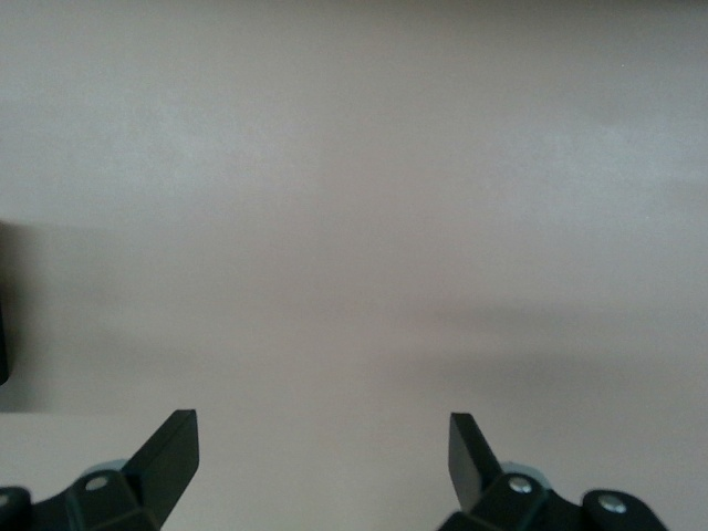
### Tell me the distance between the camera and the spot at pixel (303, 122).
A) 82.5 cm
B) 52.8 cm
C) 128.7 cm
B) 52.8 cm

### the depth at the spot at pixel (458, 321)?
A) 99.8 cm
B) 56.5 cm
B) 56.5 cm

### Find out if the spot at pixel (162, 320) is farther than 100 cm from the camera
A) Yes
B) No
B) No

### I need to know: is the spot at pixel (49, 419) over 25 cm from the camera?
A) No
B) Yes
B) Yes

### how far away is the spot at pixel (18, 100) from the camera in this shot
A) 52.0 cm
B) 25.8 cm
A) 52.0 cm

